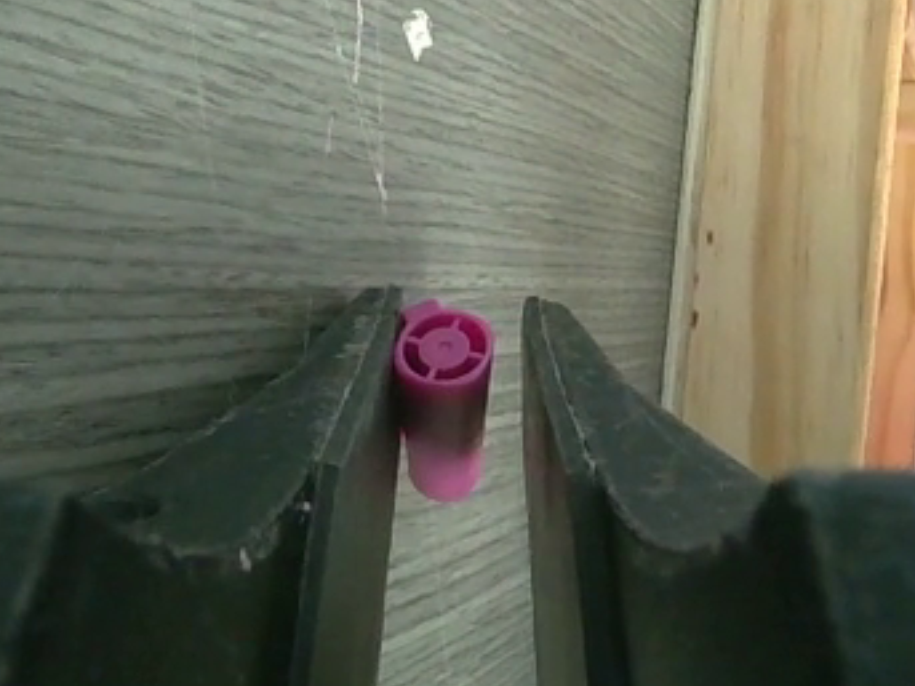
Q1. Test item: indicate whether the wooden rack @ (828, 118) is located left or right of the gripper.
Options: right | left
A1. right

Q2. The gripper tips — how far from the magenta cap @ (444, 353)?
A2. 1.4 centimeters

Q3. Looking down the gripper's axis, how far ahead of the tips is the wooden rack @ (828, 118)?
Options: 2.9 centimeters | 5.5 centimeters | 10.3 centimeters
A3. 10.3 centimeters

